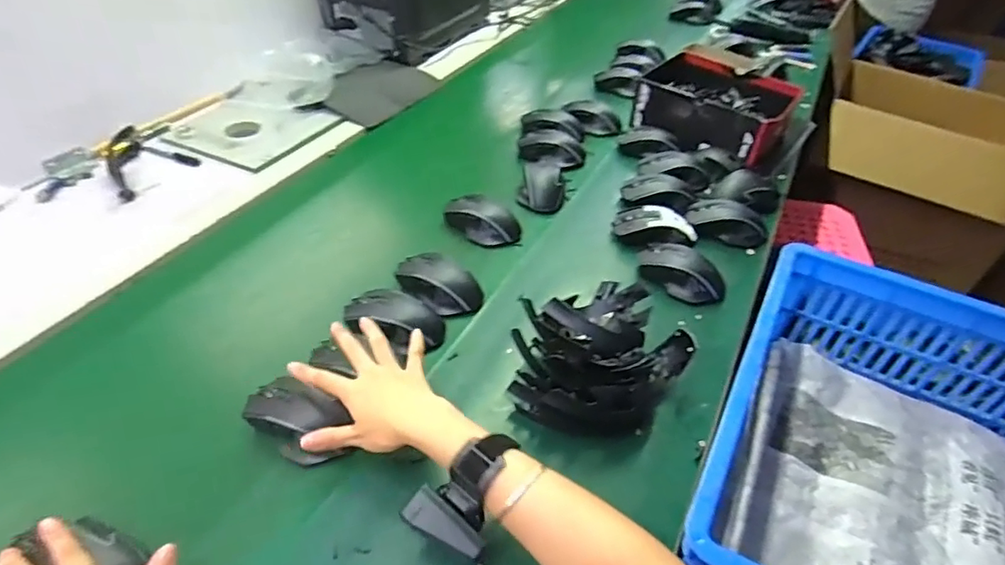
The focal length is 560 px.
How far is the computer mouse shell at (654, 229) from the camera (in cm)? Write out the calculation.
Opposite edges: (611, 231), (694, 229)
Physical size ≈ 11.6 cm
Apparent size = √((694 − 611)² + (231 − 229)²) = 83 px
Distance from the camera = focal length × physical size ÷ apparent size = 560 × 11.6 ÷ 83 = 78.3 cm
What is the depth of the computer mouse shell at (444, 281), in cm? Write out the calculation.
Opposite edges: (405, 259), (479, 310)
Physical size ≈ 11.2 cm
Apparent size = √((479 − 405)² + (310 − 259)²) = 90 px
Distance from the camera = focal length × physical size ÷ apparent size = 560 × 11.2 ÷ 90 = 69.7 cm
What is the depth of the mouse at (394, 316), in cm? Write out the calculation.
Opposite edges: (352, 299), (444, 341)
Physical size ≈ 11.6 cm
Apparent size = √((444 − 352)² + (341 − 299)²) = 101 px
Distance from the camera = focal length × physical size ÷ apparent size = 560 × 11.6 ÷ 101 = 64.3 cm
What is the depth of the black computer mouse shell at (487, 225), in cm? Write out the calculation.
Opposite edges: (446, 205), (520, 242)
Physical size ≈ 11.7 cm
Apparent size = √((520 − 446)² + (242 − 205)²) = 83 px
Distance from the camera = focal length × physical size ÷ apparent size = 560 × 11.7 ÷ 83 = 78.9 cm
